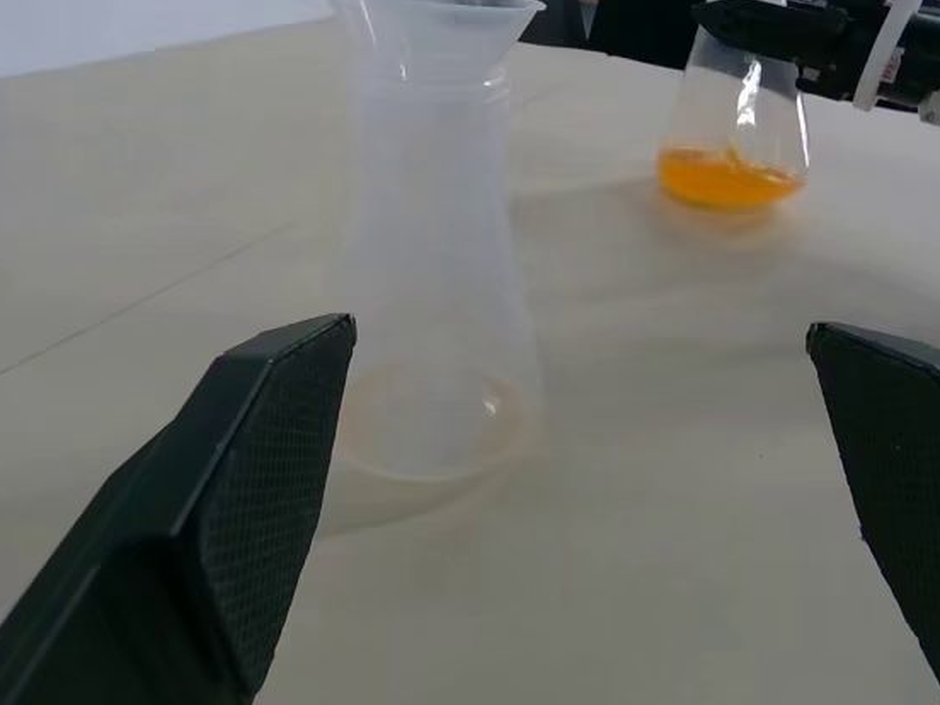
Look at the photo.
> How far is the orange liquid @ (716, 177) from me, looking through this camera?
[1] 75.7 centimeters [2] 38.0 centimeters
2
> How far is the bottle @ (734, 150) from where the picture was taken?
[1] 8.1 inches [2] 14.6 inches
2
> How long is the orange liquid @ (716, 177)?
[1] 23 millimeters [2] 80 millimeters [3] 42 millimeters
2
